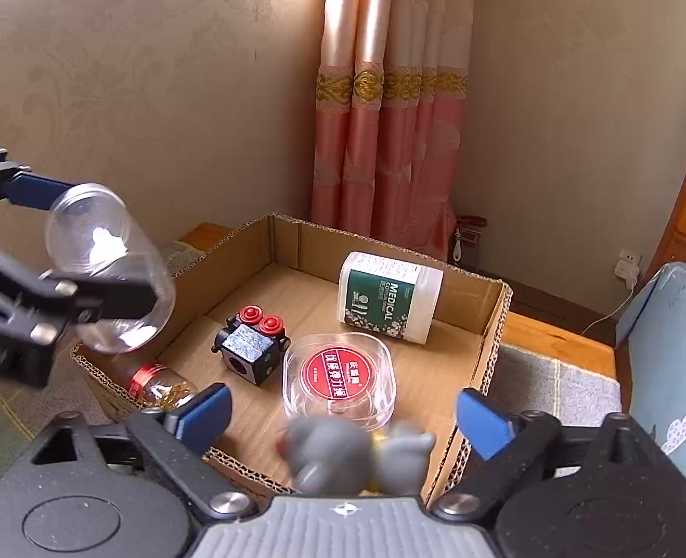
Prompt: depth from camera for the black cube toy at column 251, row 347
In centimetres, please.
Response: About 28.2 centimeters

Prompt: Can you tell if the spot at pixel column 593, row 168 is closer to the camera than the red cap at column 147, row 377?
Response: No

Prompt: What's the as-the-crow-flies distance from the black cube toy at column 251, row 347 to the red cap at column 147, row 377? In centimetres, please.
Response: About 8.2 centimeters

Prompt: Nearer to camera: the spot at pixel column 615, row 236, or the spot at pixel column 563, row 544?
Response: The spot at pixel column 563, row 544

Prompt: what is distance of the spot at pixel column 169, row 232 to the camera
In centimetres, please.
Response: About 48.4 centimeters

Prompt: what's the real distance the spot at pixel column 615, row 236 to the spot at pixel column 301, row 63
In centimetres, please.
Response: About 111.1 centimeters

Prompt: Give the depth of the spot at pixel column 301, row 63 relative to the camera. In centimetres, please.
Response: About 60.8 centimeters

